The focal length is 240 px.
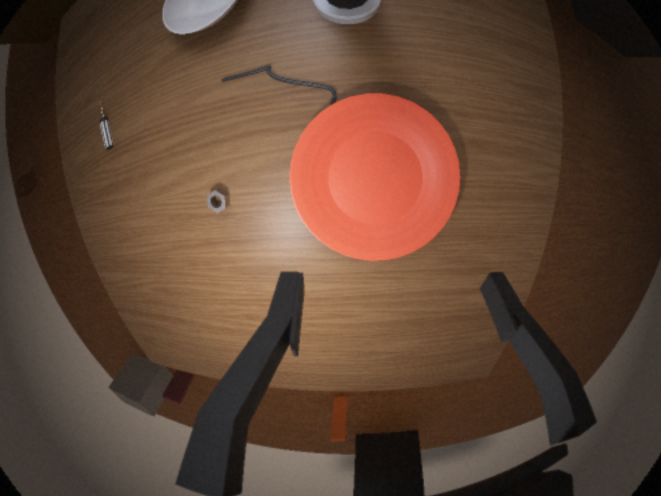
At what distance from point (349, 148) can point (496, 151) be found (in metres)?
0.223

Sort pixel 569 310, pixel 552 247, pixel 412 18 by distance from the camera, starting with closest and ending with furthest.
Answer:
1. pixel 412 18
2. pixel 552 247
3. pixel 569 310

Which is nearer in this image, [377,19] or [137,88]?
[377,19]

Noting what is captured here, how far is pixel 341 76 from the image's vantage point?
0.264 meters

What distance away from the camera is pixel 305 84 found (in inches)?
10.51

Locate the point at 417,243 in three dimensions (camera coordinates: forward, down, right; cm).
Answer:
(33.9, -0.7, 12.7)

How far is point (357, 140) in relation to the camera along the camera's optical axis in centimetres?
29.9

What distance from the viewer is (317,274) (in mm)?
401

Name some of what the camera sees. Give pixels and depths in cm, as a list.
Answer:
- bowl (197, 12): 20.7 cm
- plate (375, 176): 31.9 cm
- screwdriver (105, 131): 28.2 cm
- nut (215, 203): 35.0 cm

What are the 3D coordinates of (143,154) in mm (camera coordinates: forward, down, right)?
(320, -169, -332)

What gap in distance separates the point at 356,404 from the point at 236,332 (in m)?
2.061

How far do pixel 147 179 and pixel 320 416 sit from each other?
268.8cm

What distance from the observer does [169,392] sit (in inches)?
70.35

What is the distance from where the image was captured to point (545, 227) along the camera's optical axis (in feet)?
1.068

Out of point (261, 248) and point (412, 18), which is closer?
point (412, 18)

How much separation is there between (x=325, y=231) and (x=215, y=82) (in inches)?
11.09

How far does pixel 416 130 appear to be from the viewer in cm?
27.8

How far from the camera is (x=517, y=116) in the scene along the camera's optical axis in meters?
0.254
